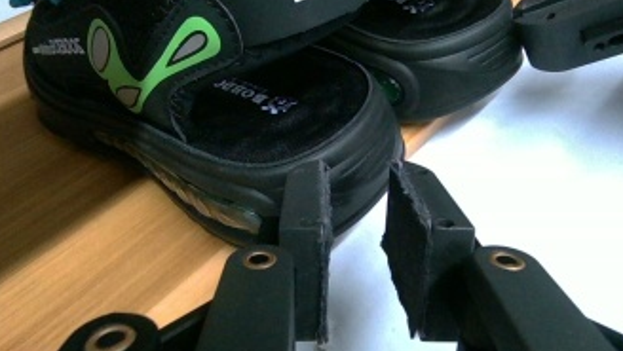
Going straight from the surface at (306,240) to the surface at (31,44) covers 15.2 centimeters.
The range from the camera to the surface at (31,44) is 15.9 centimeters.
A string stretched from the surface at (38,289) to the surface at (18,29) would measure 17.4 centimeters.
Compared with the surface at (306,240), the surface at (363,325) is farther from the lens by 5.5 centimeters.
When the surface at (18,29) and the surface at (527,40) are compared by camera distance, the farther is the surface at (18,29).
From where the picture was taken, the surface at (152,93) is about 9.9 centimeters away.
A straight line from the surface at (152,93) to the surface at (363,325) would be 8.9 centimeters long.
